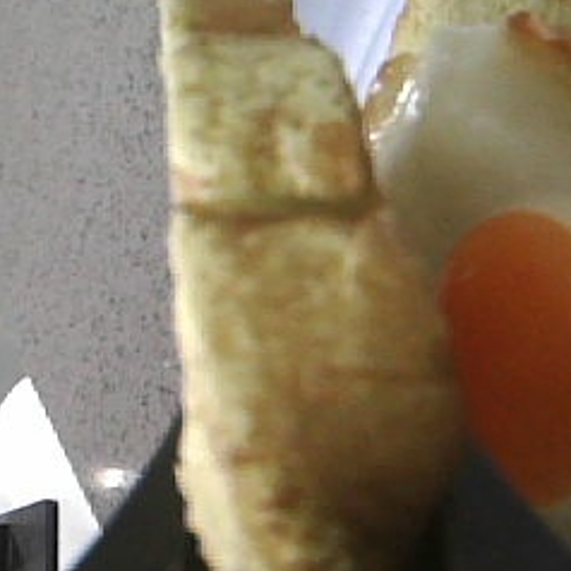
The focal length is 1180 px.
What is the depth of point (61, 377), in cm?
44.9
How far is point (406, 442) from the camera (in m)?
0.08
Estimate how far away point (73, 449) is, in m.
0.43
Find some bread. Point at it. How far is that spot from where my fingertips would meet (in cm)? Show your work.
Where the fingertips would meet: at (322, 476), depth ≈ 11.7 cm
Bread: at (317, 454), depth ≈ 7.7 cm
Forward = object depth − fingertip depth = 7.7 − 11.7 = -4.0 cm
Right of the fingertips ≈ -0.1 cm
Down from the fingertips ≈ -1.2 cm
Distance = √(forward² + right² + down²) = √((-4.0)² + (-0.1)² + (-1.2)²) = 4.2 cm
